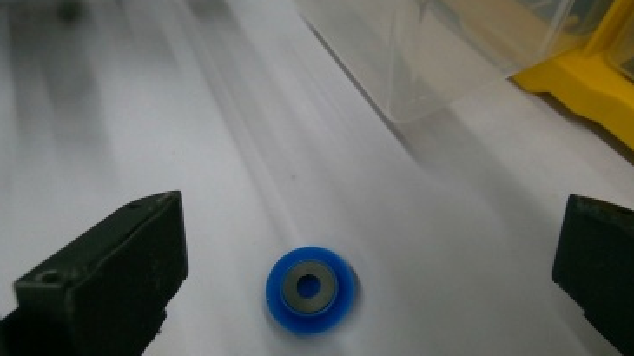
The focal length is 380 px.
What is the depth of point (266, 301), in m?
0.124
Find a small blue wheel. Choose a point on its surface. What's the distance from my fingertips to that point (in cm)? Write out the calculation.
Where the fingertips would meet: pixel (360, 197), depth ≈ 11.2 cm
Small blue wheel: pixel (310, 287), depth ≈ 12.6 cm
Ahead = object depth − fingertip depth = 12.6 − 11.2 = 1.4 cm
Right of the fingertips ≈ -1.6 cm
Down from the fingertips ≈ 3.1 cm
Straight-line distance = √(ahead² + right² + down²) = √(1.4² + (-1.6)² + 3.1²) = 3.8 cm
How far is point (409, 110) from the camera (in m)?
0.137
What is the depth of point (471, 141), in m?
0.164
